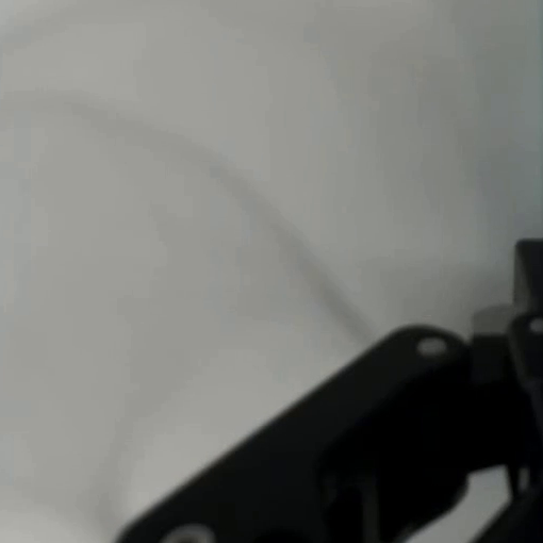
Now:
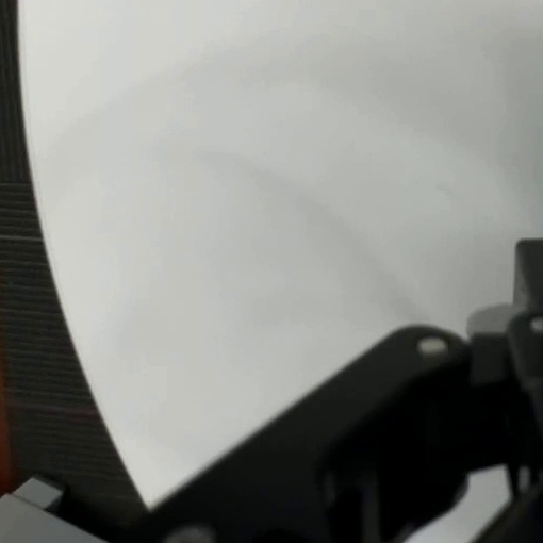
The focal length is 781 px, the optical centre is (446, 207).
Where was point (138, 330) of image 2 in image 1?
out of view
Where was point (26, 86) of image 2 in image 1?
out of view
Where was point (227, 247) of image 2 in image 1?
out of view
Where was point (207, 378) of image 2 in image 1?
out of view
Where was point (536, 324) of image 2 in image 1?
on the gripper
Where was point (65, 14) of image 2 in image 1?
out of view
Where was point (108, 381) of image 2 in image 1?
out of view
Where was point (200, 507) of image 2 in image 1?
on the gripper
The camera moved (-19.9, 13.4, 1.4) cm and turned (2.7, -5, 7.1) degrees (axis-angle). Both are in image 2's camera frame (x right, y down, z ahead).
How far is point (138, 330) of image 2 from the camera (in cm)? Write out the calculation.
Same point in image 1: out of view, so can't triangulate
Estimated depth: about 25.5 cm
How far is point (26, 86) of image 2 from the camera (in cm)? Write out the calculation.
Same point in image 1: out of view, so can't triangulate
Estimated depth: about 24.2 cm
